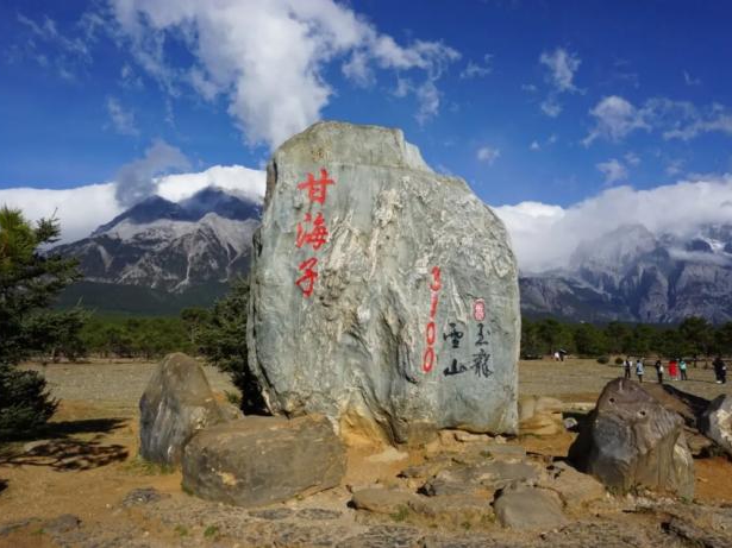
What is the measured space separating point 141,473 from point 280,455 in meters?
4.44

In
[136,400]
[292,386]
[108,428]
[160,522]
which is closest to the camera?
[160,522]

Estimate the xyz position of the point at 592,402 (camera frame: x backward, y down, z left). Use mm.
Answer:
(-28351, 6288, -11061)

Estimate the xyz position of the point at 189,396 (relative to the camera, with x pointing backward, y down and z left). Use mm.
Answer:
(-14000, 3025, 4353)

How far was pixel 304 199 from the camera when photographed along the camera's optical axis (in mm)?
14708

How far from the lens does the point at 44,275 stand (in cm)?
1954

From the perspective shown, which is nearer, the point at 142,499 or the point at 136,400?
the point at 142,499

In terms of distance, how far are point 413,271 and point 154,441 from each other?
7808 millimetres

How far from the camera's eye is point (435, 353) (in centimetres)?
1381

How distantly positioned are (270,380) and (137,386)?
1323 inches

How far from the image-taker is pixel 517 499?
10.6m

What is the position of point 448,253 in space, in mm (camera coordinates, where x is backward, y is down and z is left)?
(-14193, -503, -2024)

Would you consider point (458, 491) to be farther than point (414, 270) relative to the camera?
No

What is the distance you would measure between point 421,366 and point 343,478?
3119mm

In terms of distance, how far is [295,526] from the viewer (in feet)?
33.7

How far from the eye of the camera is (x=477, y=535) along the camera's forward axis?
388 inches

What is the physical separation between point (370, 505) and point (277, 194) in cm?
788

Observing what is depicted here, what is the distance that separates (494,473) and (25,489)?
34.5 feet

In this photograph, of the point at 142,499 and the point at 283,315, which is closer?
the point at 142,499

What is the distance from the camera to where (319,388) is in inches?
542

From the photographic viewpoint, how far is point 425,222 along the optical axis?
14.3 metres

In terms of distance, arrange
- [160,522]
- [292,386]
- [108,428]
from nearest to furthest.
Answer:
[160,522] < [292,386] < [108,428]

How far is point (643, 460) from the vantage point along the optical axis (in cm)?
1149
